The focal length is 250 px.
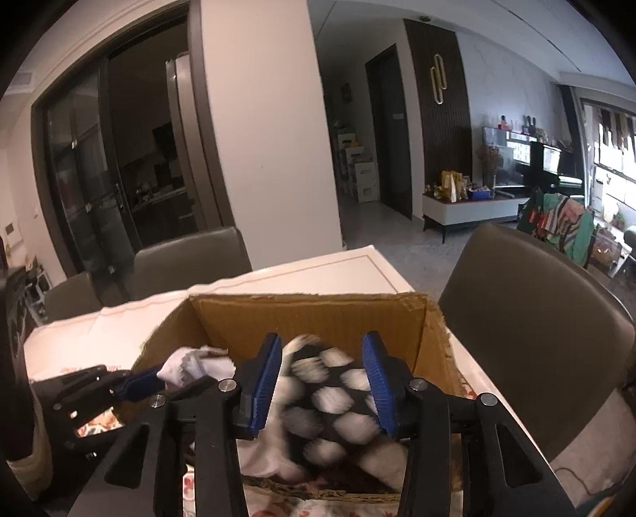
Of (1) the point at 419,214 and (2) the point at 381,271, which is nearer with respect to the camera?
(2) the point at 381,271

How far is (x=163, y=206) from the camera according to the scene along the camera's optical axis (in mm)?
2728

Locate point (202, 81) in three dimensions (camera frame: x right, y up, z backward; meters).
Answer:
(-0.611, 0.991, -0.857)

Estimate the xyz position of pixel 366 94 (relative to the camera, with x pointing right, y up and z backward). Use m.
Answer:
(0.604, 2.432, -2.628)

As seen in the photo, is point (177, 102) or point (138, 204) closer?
point (177, 102)

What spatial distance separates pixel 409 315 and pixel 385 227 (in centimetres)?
252.4

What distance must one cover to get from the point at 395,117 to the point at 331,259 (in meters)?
2.64

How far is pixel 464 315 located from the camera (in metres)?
0.36

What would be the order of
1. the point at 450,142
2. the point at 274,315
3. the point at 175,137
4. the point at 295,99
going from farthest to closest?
the point at 450,142, the point at 175,137, the point at 295,99, the point at 274,315

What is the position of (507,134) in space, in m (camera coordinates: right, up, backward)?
(2.143, 1.612, -1.855)

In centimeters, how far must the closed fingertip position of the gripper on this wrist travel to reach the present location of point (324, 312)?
7.1

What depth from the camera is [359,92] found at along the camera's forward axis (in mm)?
2779

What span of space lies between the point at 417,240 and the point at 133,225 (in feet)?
7.70

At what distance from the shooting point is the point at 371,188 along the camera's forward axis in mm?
3296

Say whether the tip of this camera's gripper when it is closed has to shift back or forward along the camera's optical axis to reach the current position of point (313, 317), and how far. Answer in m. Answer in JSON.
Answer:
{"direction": "forward", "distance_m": 0.075}

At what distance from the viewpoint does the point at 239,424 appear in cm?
6.9

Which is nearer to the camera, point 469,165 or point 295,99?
point 295,99

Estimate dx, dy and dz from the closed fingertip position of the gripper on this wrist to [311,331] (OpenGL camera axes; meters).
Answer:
(-0.010, -0.014, -0.084)

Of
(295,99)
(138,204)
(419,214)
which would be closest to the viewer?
(295,99)

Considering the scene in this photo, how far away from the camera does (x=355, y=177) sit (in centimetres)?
322.0

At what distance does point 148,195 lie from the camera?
9.018 ft

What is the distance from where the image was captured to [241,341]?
24.0 cm

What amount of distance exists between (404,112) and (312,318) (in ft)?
8.98

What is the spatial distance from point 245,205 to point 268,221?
15.7 cm

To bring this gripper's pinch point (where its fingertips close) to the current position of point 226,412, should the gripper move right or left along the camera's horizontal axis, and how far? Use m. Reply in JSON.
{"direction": "left", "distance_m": 0.034}

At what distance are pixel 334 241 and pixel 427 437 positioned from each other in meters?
1.42

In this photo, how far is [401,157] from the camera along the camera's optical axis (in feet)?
8.20
